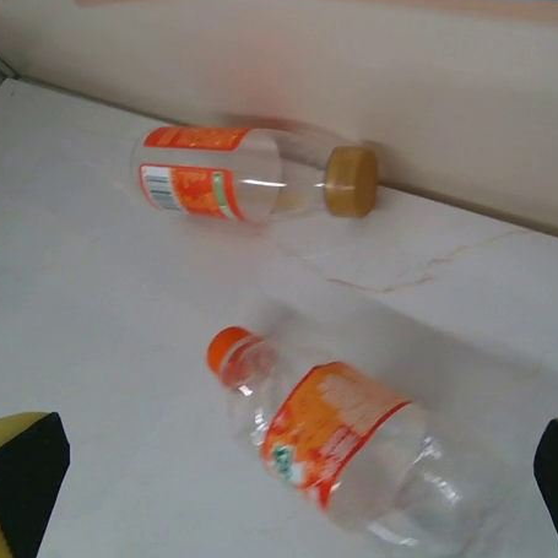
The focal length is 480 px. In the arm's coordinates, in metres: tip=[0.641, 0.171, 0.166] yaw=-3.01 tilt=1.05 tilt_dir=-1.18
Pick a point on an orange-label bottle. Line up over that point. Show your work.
Orange-label bottle: pixel (330, 415)
Going straight down, the gripper lands at: (431, 496)
Error right in the image ≈ -0.028 m
Error up in the image ≈ 0.027 m
Image right, in the arm's axes = (cos(yaw), sin(yaw)) = (cos(-3.01), sin(-3.01)) = (-0.991, -0.131)
Image up, in the arm's axes = (-sin(yaw), cos(yaw)) = (0.131, -0.991)
Move = error right * image right + error up * image up = -0.028 * (-0.991, -0.131) + 0.027 * (0.131, -0.991) = (0.031, -0.023) m
New position = tip + move = (0.641, 0.171) + (0.031, -0.023) = (0.672, 0.148) m
Length of the move = sqrt(0.031^2 + (-0.023)^2) = 0.039 m
Lined up before the move (within 0.02 m)? 0.039 >= 0.02, so no
